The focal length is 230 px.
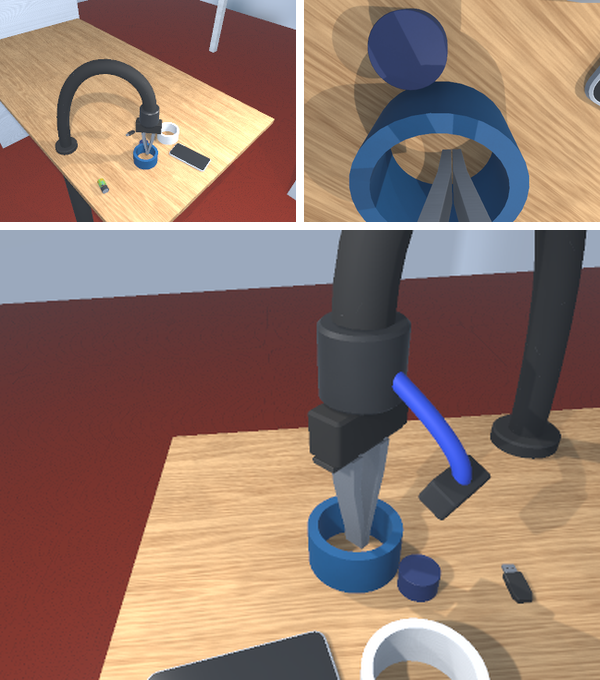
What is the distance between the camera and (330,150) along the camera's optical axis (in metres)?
0.171

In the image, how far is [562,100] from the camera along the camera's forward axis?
0.157 m

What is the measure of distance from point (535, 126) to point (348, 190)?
154 millimetres

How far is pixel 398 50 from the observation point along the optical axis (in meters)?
0.117

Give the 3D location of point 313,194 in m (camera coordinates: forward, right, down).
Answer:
(0.189, -0.113, 0.068)

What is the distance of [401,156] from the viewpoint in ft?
0.571

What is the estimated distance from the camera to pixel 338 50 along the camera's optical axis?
0.463 ft

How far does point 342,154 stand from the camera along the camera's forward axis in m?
0.173

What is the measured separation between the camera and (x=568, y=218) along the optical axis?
8.06 inches

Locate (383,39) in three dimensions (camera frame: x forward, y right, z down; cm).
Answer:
(11.5, -3.4, -3.5)

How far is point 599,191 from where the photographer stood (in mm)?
192

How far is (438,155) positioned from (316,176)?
0.319ft

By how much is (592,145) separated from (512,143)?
95 millimetres

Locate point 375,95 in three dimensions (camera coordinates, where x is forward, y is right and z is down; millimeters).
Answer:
(154, -50, -10)

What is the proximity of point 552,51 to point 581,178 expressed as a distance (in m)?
0.109

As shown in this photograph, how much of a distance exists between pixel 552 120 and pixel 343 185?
16.7 centimetres

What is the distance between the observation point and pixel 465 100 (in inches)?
4.93
